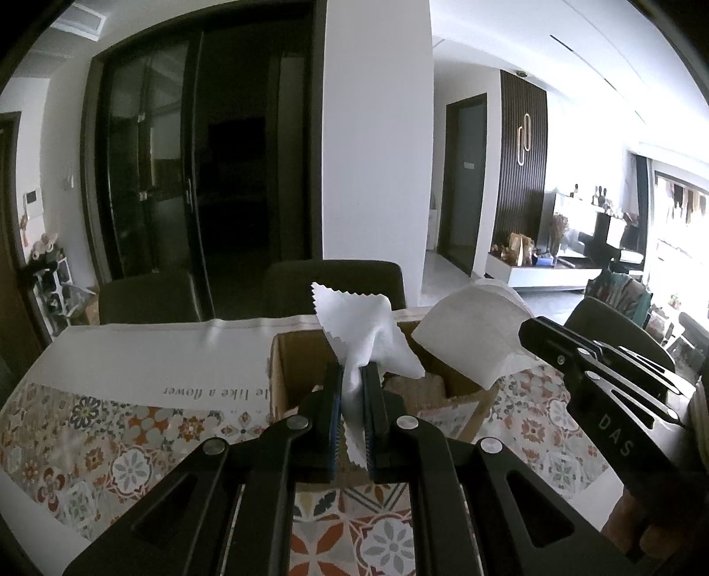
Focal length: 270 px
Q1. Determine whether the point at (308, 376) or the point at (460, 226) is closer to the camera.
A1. point at (308, 376)

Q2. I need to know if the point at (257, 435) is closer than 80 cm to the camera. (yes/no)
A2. yes

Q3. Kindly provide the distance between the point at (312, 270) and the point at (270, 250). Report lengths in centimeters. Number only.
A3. 97.9

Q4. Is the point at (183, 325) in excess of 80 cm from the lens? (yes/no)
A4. no

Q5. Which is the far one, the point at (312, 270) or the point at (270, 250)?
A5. point at (270, 250)

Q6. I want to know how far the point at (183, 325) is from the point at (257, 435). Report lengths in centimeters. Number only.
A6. 41.4

